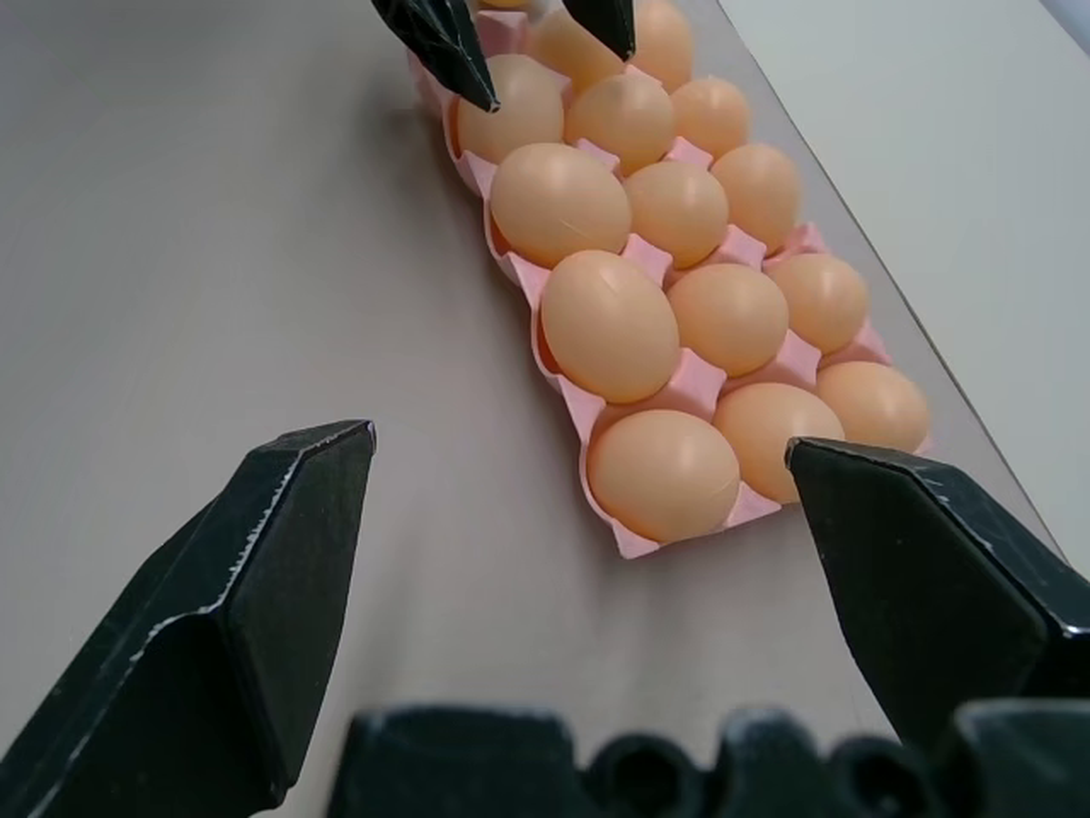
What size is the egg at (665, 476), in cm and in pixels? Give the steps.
Actual span ≈ 4.3 cm
Edges: (588, 476), (738, 476)
Span in the image = 738 - 588 = 150 px
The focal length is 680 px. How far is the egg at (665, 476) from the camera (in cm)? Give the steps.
Depth = focal length · actual span / span in the image = 680 · 4.3 / 150 = 19.5 cm
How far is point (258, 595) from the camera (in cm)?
6.1
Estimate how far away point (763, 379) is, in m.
0.231
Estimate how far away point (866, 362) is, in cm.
25.5
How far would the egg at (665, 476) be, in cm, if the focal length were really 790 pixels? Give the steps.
Depth = focal length · actual span / span in the image = 790 · 4.3 / 150 = 22.6 cm
